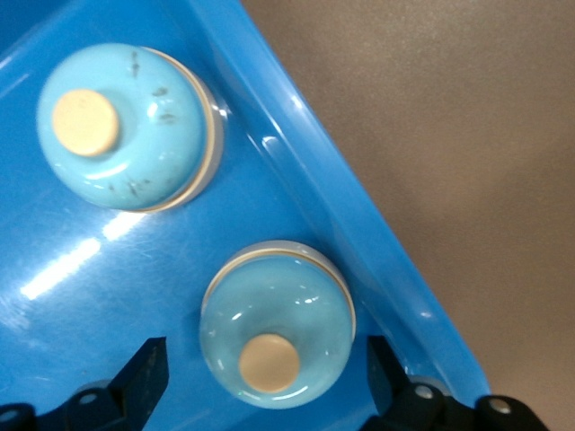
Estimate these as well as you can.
Q: The light blue bell located at <277, 324> or the surface at <285, 45>: which one is nearer the camera?
A. the surface at <285, 45> B. the light blue bell located at <277, 324>
A: B
Q: Range to the surface at <26, 216>?
A. 0.274m B. 0.087m C. 0.154m
A: C
Q: Any idea how far the surface at <398, 412> is from the light blue bell located at <277, 324>?
A. 0.067m B. 0.042m
A: B
Q: What's the camera's distance to the surface at <527, 20>?
A. 0.133m B. 0.244m
A: A
Q: Give me the depth of the surface at <398, 412>.
A. 0.093m B. 0.173m
A: A
Q: Is the gap between the camera and the surface at <502, 327> smaller than 0.09m?
A. Yes B. No
A: B
